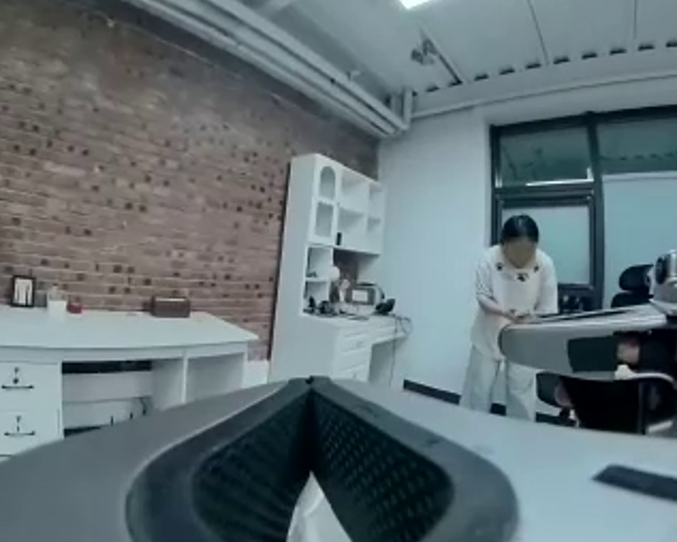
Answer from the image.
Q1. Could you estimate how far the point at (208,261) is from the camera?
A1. 189.7 centimetres

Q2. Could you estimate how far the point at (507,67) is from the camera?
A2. 225.4 centimetres

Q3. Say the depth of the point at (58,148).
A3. 114.6 centimetres

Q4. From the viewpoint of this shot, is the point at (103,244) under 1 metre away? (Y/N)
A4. N

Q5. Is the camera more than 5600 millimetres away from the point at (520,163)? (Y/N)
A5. N

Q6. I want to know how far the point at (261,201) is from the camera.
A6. 216.6 centimetres

